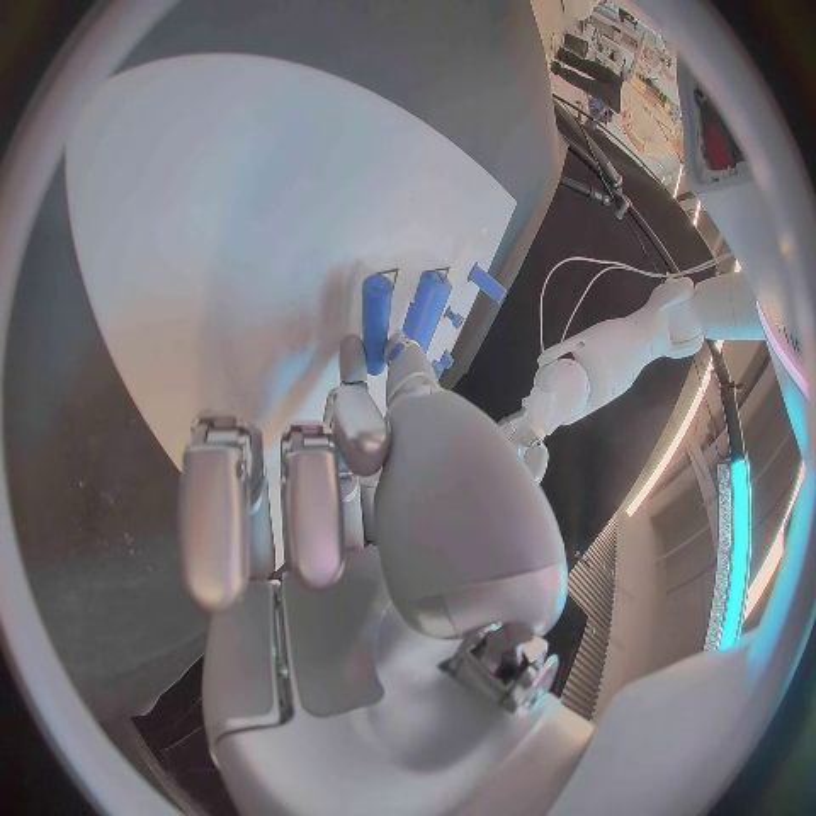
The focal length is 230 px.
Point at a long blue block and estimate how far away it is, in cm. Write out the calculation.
Pixel: (425, 306)
Opposite edges: (412, 302), (443, 313)
Size in the image = sqrt((443 - 412)^2 + (313 - 302)^2) = 33 px
Actual size: about 2.2 cm
Depth = focal length * actual size / size in the image = 230 * 2.2 / 33 = 15.3 cm
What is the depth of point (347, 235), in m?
0.09
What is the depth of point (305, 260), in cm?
8.4
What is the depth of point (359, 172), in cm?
7.8
